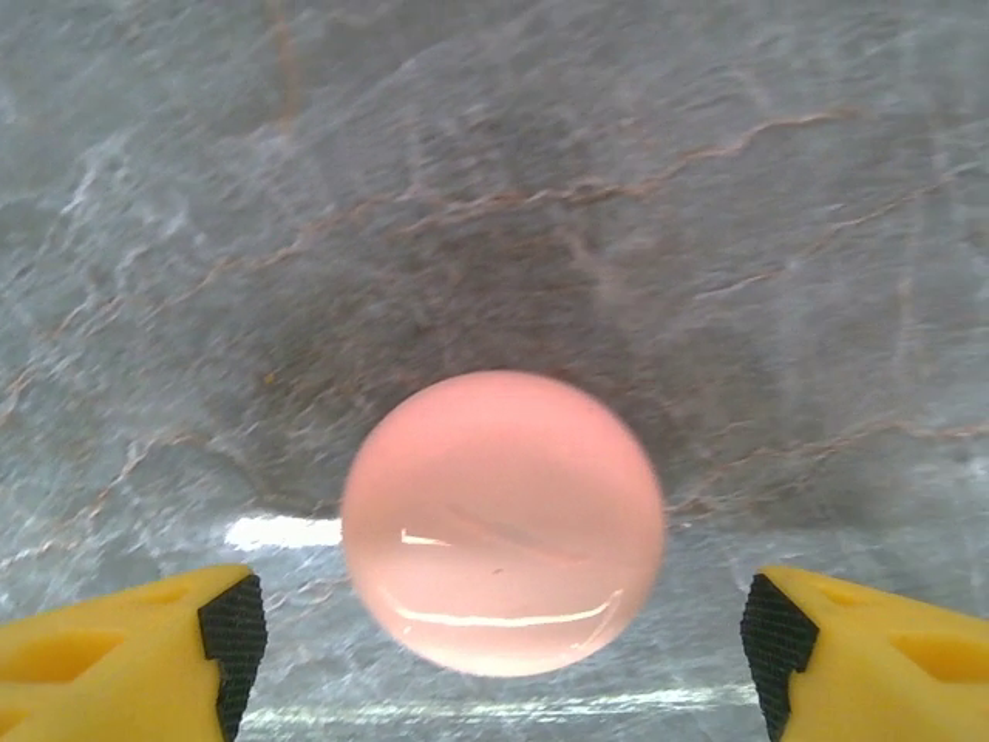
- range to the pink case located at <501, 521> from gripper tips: 16mm.
